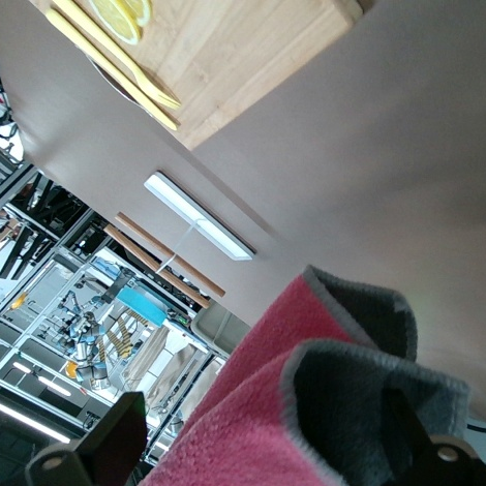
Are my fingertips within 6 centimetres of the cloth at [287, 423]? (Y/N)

Y

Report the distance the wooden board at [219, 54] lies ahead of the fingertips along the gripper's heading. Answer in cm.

20.3 centimetres

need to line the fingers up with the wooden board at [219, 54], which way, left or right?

Left

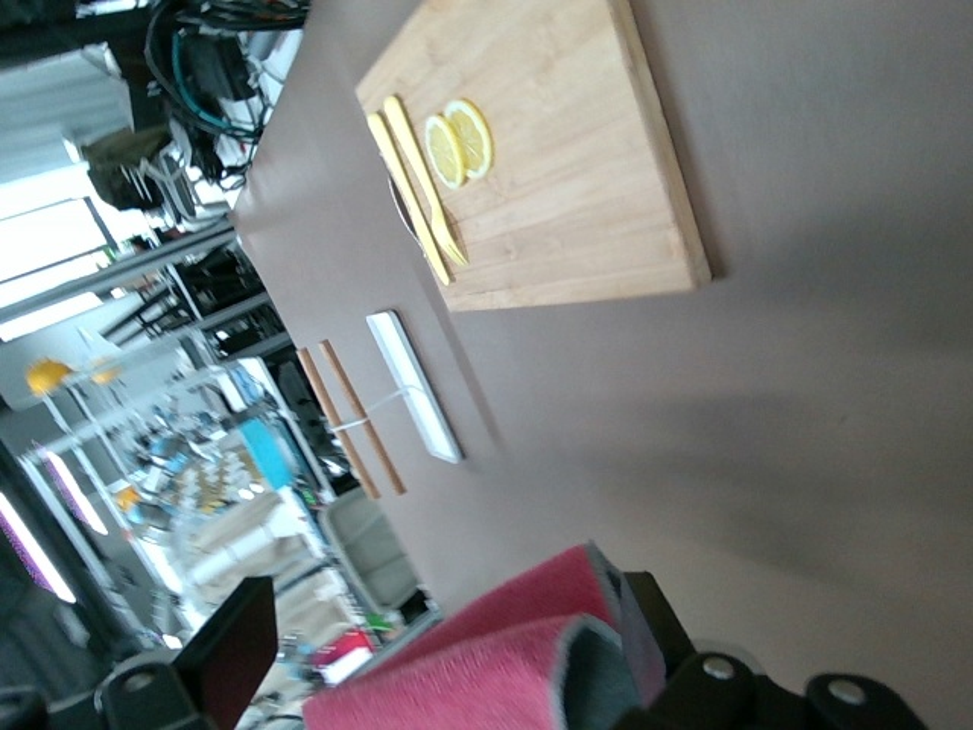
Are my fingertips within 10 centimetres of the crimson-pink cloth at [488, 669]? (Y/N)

Y

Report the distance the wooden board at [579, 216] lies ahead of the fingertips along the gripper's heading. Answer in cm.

24.7 centimetres

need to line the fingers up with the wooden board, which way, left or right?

Right

